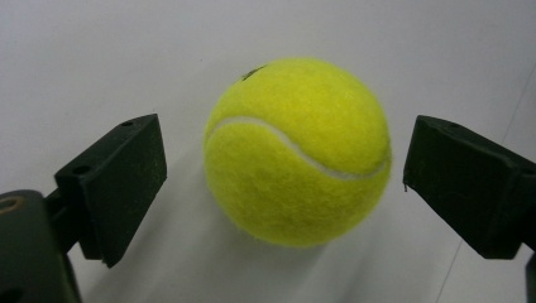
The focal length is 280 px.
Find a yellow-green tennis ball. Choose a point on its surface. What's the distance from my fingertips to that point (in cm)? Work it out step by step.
Where the fingertips would meet: at (279, 139), depth ≈ 10.8 cm
Yellow-green tennis ball: at (298, 147), depth ≈ 7.2 cm
Ahead = object depth - fingertip depth = 7.2 - 10.8 = -3.6 cm
Right of the fingertips ≈ 0.3 cm
Down from the fingertips ≈ 0.3 cm
Total distance = sqrt(ahead^2 + right^2 + down^2) = sqrt((-3.6)^2 + 0.3^2 + 0.3^2) = 3.6 cm
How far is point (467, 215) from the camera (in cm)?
7.3
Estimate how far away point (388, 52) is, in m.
0.180
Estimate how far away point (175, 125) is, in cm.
12.5
